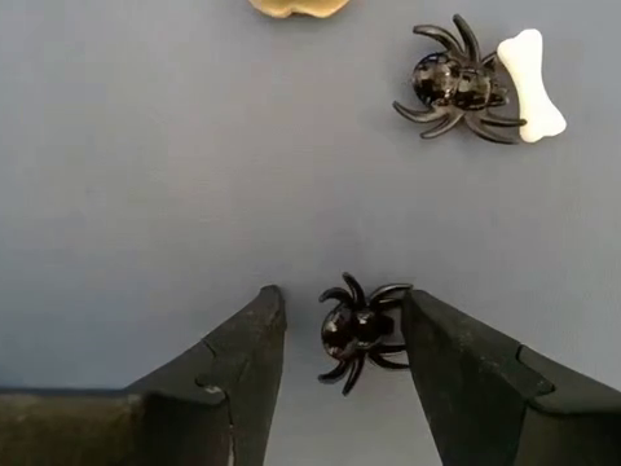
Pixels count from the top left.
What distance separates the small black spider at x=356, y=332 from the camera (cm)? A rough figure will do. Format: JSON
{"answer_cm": 11}
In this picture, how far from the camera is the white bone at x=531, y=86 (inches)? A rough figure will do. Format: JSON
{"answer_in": 4}
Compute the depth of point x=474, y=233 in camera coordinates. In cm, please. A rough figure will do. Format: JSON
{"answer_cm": 11}
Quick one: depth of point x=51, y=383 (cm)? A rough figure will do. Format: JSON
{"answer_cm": 11}
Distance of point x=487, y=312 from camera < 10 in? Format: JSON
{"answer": true}
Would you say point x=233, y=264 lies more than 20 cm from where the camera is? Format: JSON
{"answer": false}
